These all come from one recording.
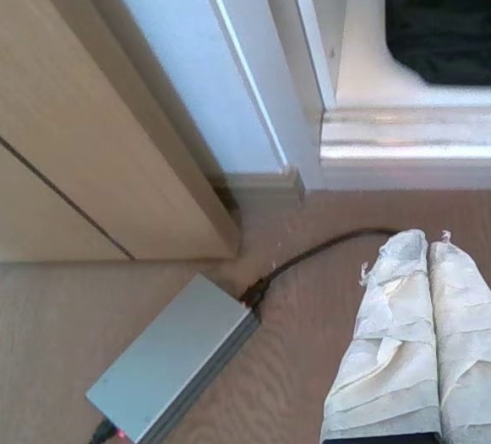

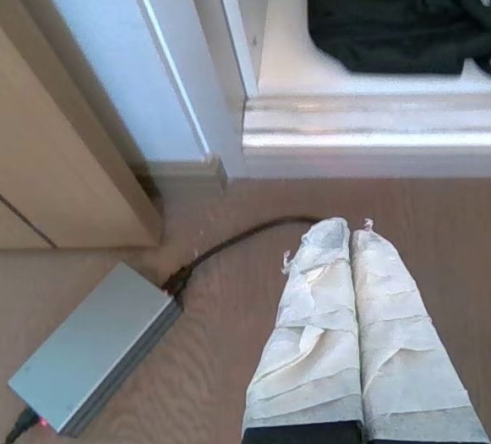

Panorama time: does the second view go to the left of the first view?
No
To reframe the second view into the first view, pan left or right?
Left
